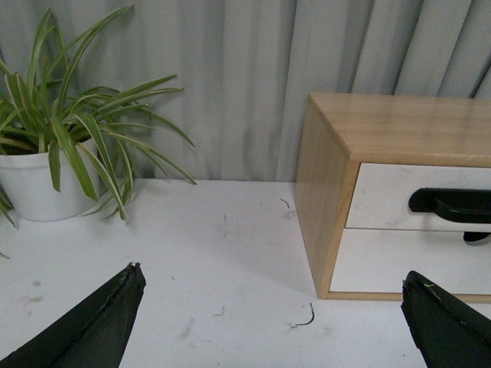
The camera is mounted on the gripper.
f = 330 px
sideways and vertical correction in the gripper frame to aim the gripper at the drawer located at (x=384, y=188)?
The gripper should go 14.2cm right and 8.9cm down.
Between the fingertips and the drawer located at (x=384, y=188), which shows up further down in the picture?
In the picture, the fingertips appear further down.
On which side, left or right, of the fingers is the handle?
It's right for the handle.
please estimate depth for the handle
Somewhere near 32.4cm.
